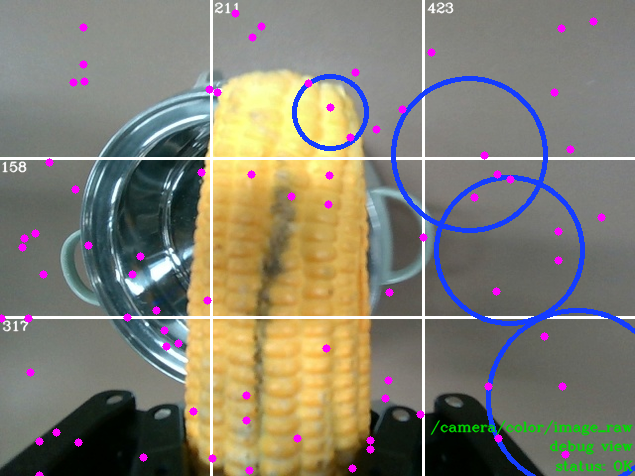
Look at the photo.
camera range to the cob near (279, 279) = 8.9 cm
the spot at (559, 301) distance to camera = 38.8 cm
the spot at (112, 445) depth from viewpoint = 9.9 cm
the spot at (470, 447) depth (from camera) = 8.9 cm
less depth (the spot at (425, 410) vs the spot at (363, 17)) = the spot at (363, 17)
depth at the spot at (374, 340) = 43.3 cm
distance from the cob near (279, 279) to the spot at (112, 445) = 6.4 cm
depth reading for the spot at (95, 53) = 41.1 cm
